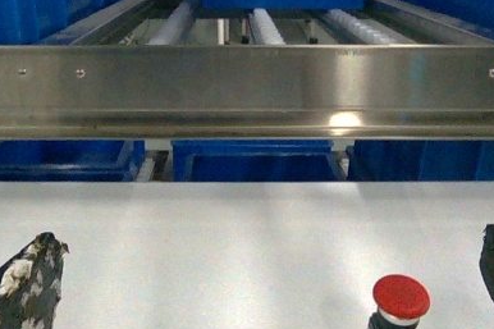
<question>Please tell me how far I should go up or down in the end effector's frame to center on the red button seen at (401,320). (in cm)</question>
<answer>down by 21.4 cm</answer>
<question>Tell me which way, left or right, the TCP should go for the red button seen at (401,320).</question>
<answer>right</answer>
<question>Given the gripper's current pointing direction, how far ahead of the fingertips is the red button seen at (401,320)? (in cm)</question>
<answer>about 15.7 cm</answer>
